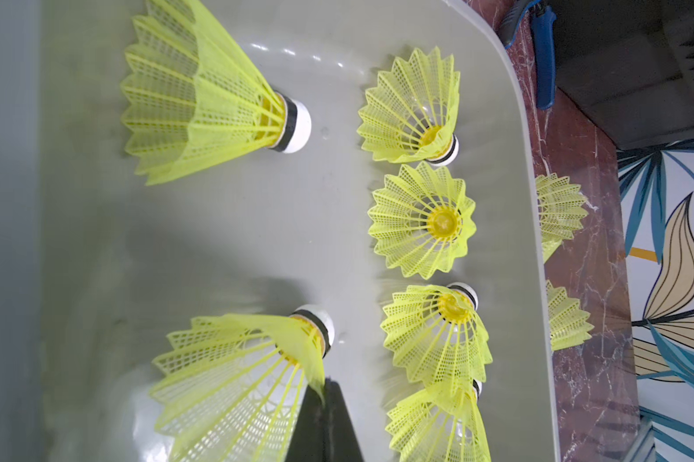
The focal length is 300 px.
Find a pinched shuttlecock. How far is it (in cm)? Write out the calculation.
Position in the image: (408, 114)
Endpoints: (408, 162), (409, 59)
Size in pixels = √((409 - 408)² + (162 - 59)²) = 103 px
True size ≈ 6.0 cm
Depth = focal length · true size / size in pixels = 300 · 6.0 / 103 = 17.5 cm
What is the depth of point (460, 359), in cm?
18.2
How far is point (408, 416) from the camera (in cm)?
19.9
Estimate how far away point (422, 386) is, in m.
0.196
